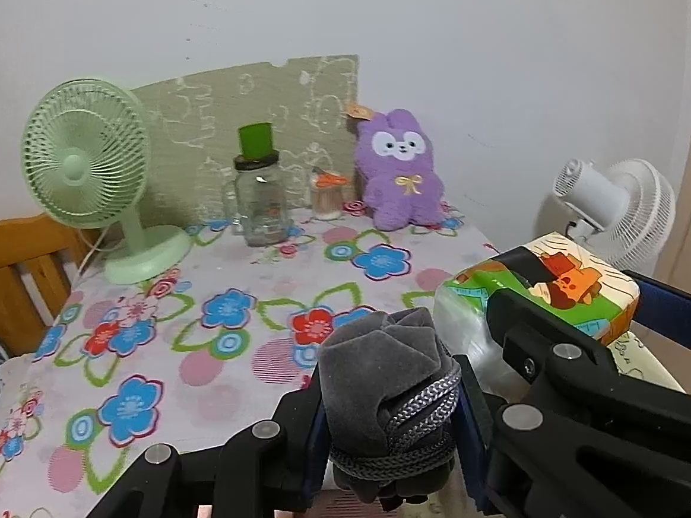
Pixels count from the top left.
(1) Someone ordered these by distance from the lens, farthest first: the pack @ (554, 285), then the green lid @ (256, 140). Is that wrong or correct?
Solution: Wrong.
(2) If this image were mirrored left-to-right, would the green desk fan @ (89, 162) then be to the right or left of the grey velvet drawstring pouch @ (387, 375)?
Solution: Right.
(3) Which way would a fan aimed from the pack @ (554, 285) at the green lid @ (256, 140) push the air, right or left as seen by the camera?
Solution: Left.
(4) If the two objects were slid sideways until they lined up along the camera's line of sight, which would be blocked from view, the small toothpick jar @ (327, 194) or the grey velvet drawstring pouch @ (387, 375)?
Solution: The small toothpick jar.
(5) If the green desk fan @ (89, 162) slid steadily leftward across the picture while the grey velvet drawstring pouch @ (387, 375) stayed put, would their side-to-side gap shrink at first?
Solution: No.
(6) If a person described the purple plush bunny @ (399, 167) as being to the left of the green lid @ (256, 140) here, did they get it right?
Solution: No.
